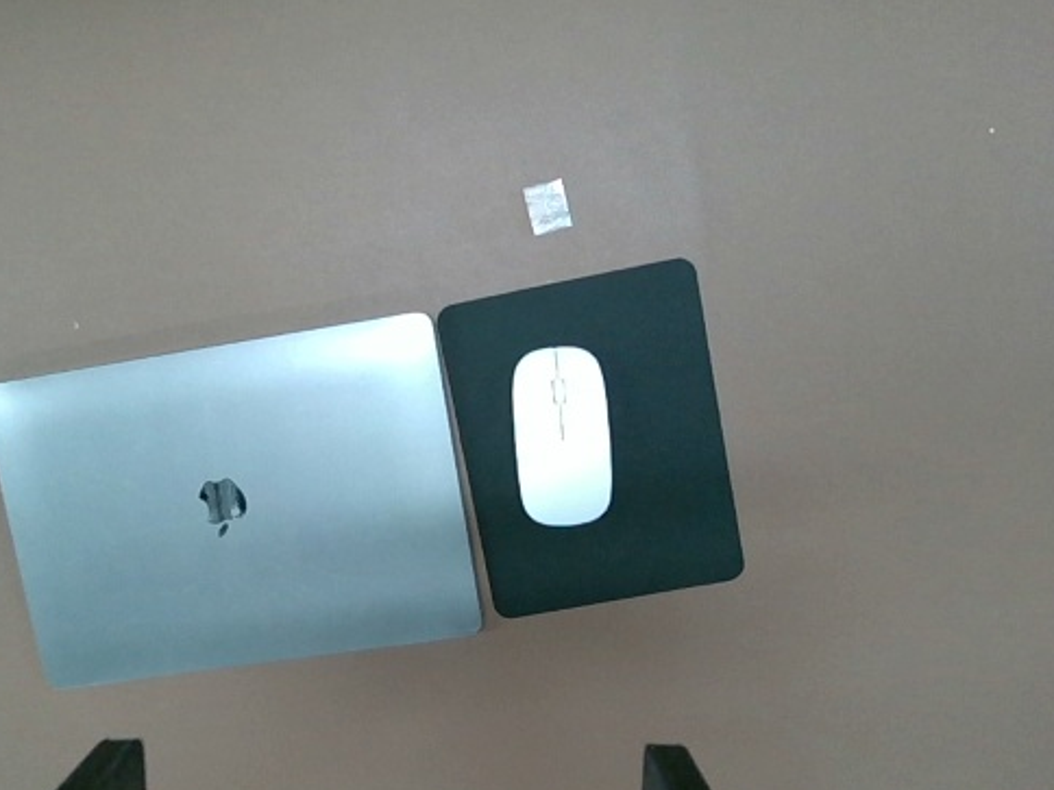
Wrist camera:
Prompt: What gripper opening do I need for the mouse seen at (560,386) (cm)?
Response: 5.9 centimetres.

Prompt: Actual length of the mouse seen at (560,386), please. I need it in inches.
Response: 4.5 inches.

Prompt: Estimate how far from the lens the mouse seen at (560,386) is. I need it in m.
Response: 0.534 metres.

